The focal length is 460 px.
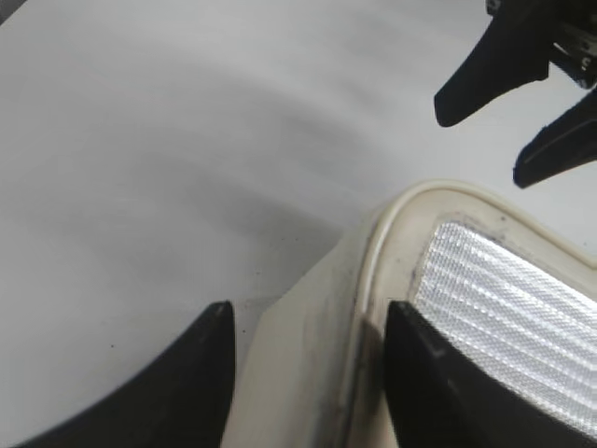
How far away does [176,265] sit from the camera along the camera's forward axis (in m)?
0.272

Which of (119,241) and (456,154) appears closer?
(119,241)

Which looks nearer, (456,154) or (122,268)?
(122,268)

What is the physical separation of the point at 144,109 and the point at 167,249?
10.0 cm

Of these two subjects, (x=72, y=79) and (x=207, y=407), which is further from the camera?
(x=72, y=79)

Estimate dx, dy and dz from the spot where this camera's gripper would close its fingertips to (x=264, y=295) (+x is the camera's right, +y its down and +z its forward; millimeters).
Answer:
(-23, 17, 155)

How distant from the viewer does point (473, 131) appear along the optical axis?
36.7 centimetres

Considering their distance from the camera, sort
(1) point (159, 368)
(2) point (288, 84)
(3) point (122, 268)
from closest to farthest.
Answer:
(1) point (159, 368) → (3) point (122, 268) → (2) point (288, 84)

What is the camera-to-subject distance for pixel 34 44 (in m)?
0.311

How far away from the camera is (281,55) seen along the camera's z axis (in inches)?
13.88

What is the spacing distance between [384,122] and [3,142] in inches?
10.09

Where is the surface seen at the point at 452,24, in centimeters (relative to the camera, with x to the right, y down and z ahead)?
(13.8, -16.5, 41.4)

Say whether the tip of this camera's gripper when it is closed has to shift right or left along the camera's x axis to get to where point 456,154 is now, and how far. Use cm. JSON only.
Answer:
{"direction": "right", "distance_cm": 11.9}

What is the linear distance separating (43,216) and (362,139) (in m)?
0.215

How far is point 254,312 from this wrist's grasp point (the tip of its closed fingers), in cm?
15.5

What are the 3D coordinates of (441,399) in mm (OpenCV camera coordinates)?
(24, 32, 77)

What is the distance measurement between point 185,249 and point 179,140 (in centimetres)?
7.6

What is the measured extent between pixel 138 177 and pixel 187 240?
0.052 meters

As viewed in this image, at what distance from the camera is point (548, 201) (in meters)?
0.357

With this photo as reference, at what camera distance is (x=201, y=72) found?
1.084 feet

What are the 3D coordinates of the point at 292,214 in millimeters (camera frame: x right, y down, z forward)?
(-4, 4, 302)

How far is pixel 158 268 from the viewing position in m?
0.270

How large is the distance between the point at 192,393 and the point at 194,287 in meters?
0.192

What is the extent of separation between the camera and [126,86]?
313 mm

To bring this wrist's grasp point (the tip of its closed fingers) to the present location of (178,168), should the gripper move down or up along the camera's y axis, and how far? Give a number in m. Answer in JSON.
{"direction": "up", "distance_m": 0.062}

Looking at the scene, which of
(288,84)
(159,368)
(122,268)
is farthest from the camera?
(288,84)

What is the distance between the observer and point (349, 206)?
313 millimetres
